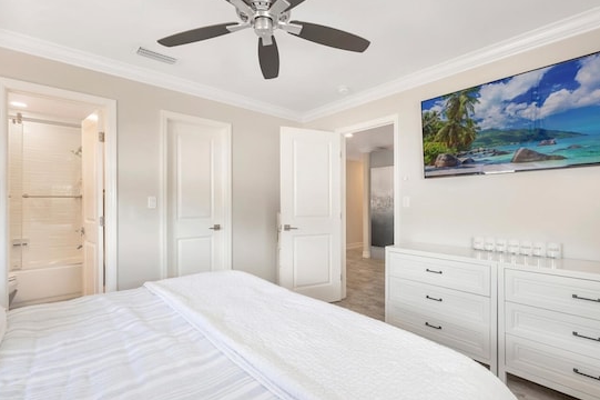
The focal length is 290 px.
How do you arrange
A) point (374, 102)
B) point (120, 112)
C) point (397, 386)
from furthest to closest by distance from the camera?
1. point (374, 102)
2. point (120, 112)
3. point (397, 386)

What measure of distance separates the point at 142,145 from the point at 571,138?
3.52 meters

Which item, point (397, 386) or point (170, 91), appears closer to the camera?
point (397, 386)

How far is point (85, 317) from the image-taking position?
1.47 m

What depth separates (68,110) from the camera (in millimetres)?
3869

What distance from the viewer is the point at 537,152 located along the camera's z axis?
6.77 feet

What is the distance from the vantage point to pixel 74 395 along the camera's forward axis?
86 cm

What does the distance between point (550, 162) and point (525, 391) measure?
1.55 meters

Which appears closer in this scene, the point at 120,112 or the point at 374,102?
the point at 120,112

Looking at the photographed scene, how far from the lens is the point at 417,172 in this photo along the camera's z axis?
2.86m

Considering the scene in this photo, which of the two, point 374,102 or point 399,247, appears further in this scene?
point 374,102

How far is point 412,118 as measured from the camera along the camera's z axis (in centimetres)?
289

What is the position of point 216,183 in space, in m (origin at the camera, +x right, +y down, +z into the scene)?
(-0.96, -0.19, 3.48)

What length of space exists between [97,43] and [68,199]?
285 cm

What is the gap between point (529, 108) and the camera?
2.08 metres

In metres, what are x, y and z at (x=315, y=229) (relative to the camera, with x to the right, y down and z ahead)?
(0.20, 0.35, 3.52)

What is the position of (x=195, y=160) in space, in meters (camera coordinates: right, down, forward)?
(-1.15, -0.44, 3.34)

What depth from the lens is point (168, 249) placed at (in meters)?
3.09

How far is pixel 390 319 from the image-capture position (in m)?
2.57

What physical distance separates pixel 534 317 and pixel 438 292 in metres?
0.60

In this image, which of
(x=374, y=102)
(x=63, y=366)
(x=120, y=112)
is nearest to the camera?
(x=63, y=366)

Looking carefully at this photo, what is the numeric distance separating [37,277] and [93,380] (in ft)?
12.5

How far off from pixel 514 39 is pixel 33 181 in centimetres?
563
